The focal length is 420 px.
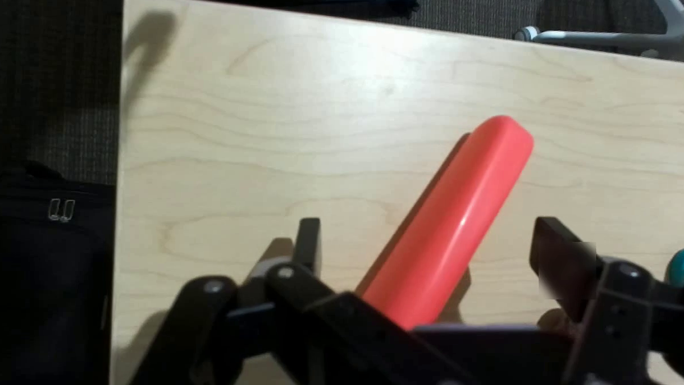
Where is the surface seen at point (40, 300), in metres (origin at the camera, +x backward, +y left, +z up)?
(-0.656, 0.465, -0.167)

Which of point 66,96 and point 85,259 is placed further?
point 66,96

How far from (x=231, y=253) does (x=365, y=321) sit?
104 millimetres

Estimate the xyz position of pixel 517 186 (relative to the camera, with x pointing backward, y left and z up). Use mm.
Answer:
(-207, -88, 3)

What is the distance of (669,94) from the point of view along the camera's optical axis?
0.227 metres

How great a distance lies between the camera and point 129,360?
0.556ft

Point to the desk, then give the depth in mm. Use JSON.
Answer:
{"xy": [241, 129], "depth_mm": 181}

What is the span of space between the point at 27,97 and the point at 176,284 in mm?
955

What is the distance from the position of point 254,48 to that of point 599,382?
168 mm

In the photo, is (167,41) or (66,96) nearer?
(167,41)

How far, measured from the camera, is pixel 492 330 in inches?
3.75

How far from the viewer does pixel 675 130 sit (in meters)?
0.228

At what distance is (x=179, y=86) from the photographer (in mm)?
176

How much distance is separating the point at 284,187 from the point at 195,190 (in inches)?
1.46

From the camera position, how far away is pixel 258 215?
181mm

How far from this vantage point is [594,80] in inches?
8.55

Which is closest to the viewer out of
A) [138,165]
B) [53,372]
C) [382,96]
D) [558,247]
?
[558,247]

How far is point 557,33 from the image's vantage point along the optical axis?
107.3 centimetres
